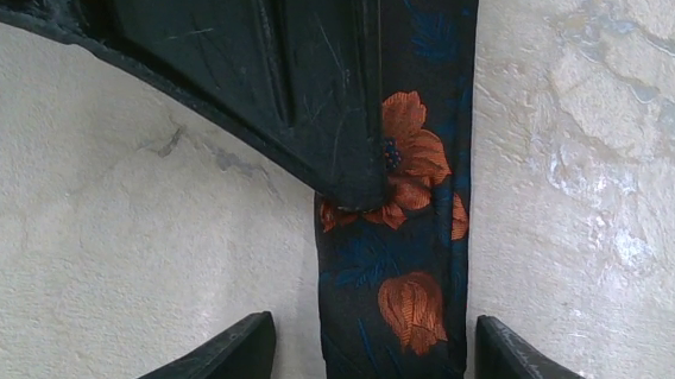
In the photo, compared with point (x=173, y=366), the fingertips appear higher.
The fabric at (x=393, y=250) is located 1 in from the end effector's fingertips.
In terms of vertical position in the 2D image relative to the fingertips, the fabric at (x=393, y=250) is further up.
